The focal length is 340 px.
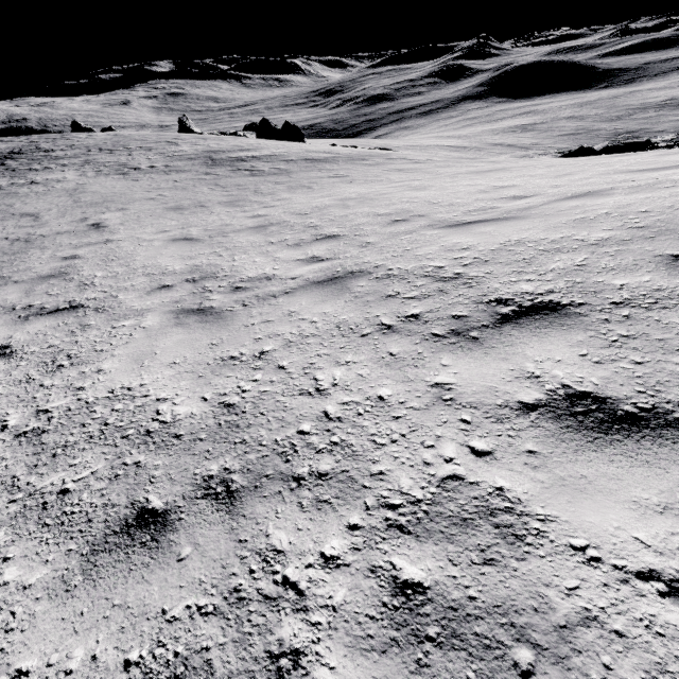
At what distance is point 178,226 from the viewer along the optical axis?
28.5ft

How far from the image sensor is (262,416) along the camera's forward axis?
218 centimetres

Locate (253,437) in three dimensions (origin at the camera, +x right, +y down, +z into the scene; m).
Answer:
(-0.52, 0.59, 2.03)

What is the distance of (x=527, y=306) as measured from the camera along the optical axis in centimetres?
262

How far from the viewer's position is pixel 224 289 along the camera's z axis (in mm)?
4746

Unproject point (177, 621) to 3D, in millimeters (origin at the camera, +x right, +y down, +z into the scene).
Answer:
(-623, 1084, 1307)

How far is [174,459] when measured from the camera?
6.59 feet

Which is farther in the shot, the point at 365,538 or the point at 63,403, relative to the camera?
the point at 63,403

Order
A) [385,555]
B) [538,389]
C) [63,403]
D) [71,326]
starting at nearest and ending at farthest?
[385,555] → [538,389] → [63,403] → [71,326]

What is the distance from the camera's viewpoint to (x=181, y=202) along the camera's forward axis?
11.5 metres

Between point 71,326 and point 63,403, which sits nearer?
point 63,403

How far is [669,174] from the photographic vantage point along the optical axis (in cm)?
508

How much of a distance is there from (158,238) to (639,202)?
8.63m

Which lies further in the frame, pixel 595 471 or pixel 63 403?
pixel 63 403

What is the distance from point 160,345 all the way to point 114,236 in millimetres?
7022

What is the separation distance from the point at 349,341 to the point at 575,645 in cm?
212

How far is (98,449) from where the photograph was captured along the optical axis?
2.22 m

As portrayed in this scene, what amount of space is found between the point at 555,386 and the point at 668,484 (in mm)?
634

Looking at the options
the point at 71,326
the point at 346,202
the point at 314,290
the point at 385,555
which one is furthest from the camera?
the point at 346,202

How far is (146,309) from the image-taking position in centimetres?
453

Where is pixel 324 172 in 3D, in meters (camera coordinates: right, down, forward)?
(-0.65, -7.09, 14.41)

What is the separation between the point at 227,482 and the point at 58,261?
7.96 metres

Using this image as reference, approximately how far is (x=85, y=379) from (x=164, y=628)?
2535 millimetres
